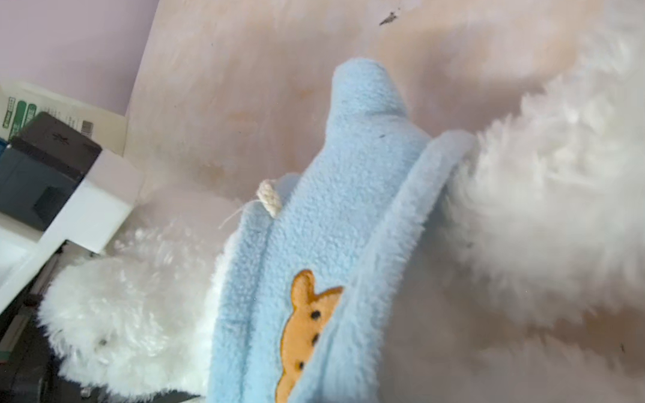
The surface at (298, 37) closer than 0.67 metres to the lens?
Yes.
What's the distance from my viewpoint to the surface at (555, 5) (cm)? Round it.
17 centimetres.
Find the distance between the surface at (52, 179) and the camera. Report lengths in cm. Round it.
16 centimetres.
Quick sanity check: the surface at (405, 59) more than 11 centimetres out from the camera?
Yes.
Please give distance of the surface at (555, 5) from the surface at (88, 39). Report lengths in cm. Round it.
71 centimetres.
